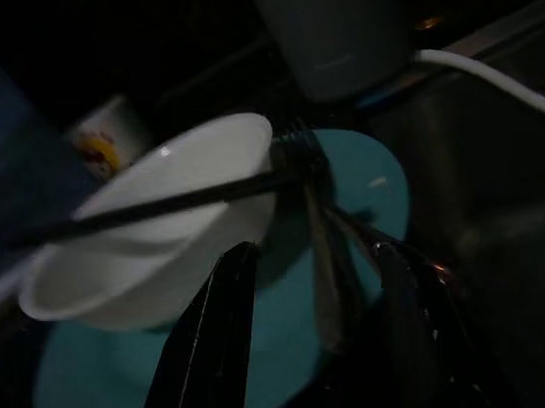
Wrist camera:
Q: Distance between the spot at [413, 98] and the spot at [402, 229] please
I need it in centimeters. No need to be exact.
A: Approximately 22 cm.
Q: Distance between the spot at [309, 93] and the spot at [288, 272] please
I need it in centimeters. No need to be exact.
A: Approximately 20 cm.
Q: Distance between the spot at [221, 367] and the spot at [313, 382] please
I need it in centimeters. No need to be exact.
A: Approximately 7 cm.
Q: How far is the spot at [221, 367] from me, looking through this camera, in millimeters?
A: Approximately 68 mm.
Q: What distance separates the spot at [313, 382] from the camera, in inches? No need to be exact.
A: Approximately 5 in.
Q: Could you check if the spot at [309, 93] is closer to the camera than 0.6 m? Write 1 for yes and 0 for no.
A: 1
